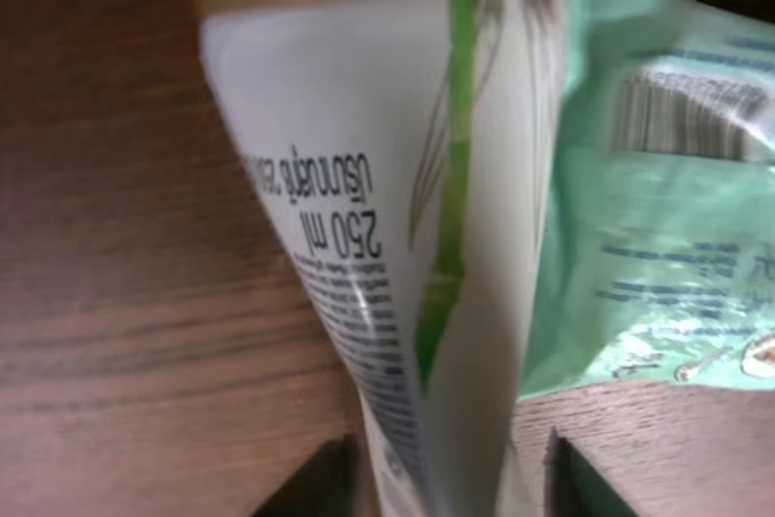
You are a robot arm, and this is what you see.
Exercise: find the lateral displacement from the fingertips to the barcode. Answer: 3.9 centimetres right
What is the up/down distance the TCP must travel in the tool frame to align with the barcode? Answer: 6.2 centimetres up
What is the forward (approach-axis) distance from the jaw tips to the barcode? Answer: 1.3 centimetres
